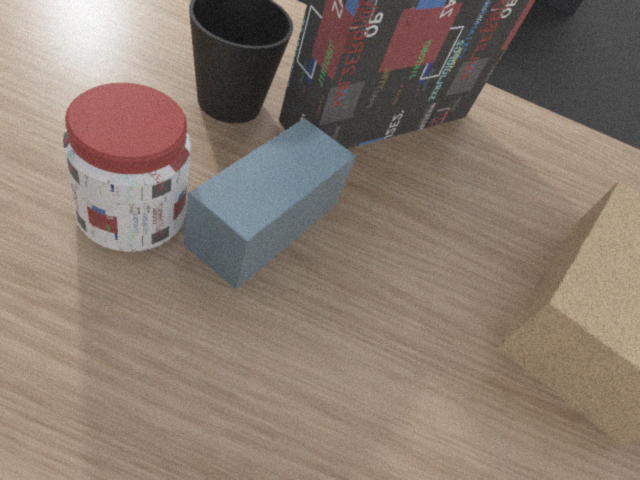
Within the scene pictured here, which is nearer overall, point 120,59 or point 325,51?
point 325,51

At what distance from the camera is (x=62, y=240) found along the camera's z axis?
37.7 centimetres

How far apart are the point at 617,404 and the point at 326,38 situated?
13.38 inches

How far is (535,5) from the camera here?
93.14 inches

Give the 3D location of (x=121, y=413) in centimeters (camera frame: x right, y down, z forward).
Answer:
(-11.9, 10.4, 31.8)

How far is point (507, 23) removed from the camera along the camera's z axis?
0.489 metres

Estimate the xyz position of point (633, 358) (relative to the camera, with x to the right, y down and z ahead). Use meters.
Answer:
(0.205, 0.078, 0.349)

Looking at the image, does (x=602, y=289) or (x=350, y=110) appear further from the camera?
(x=350, y=110)

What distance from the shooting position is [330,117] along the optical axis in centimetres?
45.6

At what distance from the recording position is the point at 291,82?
0.471m

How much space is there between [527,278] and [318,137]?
22.2 centimetres

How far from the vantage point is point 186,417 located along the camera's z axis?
1.070 feet

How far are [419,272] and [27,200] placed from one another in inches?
12.04

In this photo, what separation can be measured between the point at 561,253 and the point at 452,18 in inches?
8.67

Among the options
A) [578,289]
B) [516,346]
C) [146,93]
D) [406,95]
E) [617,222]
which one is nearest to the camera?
[146,93]

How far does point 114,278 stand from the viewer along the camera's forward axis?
369mm

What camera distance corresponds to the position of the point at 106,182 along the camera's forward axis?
322 mm
